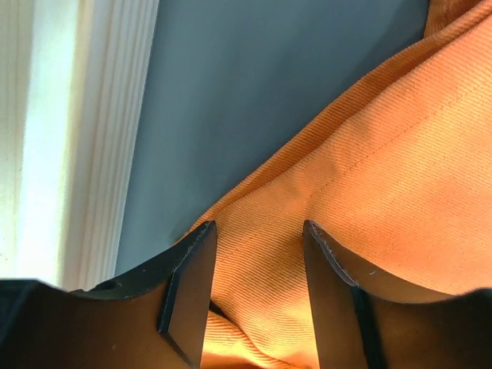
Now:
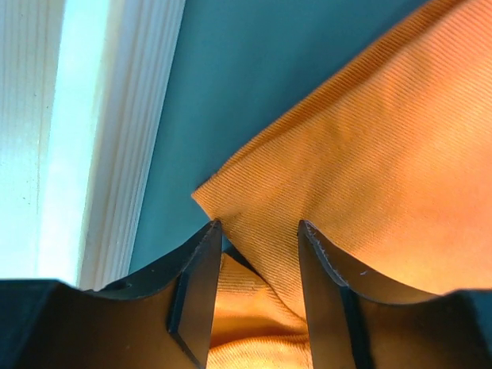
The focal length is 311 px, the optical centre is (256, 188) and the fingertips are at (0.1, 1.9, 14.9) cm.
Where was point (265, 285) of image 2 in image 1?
[241, 335]
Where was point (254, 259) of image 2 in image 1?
[229, 311]
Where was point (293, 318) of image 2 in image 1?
[270, 362]
